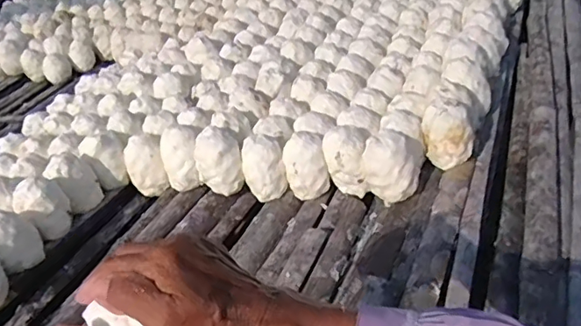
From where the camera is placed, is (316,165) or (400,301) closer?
(400,301)

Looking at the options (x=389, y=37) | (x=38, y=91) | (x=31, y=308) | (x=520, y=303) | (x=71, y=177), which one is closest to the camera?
(x=520, y=303)

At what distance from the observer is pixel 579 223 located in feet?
2.358

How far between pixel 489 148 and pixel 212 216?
19.11 inches

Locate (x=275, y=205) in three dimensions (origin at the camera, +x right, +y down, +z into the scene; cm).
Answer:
(-2.5, 7.2, 89.6)

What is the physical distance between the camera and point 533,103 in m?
0.985

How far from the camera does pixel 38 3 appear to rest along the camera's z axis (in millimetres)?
1746

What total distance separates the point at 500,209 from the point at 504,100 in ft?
0.995

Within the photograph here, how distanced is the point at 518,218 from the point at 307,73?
510 mm

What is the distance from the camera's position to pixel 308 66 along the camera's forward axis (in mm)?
1097

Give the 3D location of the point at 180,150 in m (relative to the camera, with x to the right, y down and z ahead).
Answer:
(-0.191, -0.022, 0.924)

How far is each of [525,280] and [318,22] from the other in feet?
2.646

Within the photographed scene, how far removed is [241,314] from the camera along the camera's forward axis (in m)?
0.345

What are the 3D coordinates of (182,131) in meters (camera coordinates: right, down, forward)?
(-0.190, -0.055, 0.934)

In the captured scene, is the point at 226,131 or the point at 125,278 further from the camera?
the point at 226,131

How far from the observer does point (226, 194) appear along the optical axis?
0.918m

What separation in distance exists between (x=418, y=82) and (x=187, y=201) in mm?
465

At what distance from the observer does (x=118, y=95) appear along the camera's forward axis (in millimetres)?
1095

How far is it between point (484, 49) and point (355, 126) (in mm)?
327

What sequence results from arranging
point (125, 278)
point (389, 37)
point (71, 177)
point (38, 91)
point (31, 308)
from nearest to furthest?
point (125, 278) < point (31, 308) < point (71, 177) < point (389, 37) < point (38, 91)

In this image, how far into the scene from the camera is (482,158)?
88.4 cm

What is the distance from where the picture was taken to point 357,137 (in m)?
0.875
